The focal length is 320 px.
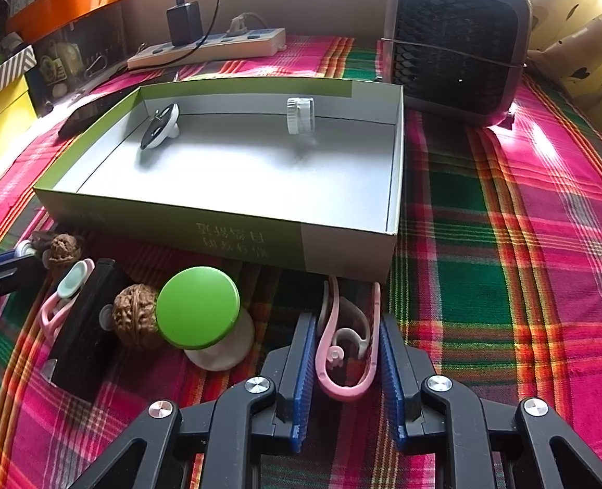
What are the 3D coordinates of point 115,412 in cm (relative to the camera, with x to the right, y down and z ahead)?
(-8.6, 7.4, 11.2)

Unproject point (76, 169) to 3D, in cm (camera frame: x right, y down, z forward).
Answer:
(-18.3, -5.8, 20.7)

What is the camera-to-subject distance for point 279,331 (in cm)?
13.4

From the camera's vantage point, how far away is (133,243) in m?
0.172

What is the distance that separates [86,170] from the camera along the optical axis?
218 mm

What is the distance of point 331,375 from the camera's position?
116mm

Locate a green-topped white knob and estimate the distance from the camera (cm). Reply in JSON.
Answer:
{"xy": [197, 306], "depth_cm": 11.0}

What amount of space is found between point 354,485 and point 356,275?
88 mm

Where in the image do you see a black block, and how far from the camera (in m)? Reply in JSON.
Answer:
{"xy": [85, 330], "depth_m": 0.112}

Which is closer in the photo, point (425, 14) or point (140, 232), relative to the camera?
point (140, 232)

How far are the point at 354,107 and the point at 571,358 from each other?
0.709 feet

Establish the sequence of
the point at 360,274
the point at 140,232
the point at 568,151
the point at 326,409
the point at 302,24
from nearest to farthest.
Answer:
the point at 326,409 < the point at 360,274 < the point at 140,232 < the point at 568,151 < the point at 302,24

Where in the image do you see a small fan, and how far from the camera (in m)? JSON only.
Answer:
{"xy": [455, 45], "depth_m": 0.185}

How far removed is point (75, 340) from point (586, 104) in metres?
0.653

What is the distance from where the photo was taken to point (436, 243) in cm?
15.7

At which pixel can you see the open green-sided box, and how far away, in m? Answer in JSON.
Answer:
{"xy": [221, 218], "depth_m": 0.130}

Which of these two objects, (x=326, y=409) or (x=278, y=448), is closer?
(x=278, y=448)

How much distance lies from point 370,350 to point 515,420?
0.206 feet

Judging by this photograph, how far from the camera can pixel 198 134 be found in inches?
9.49

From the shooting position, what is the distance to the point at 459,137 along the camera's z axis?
220mm

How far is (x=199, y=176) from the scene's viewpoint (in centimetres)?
20.6
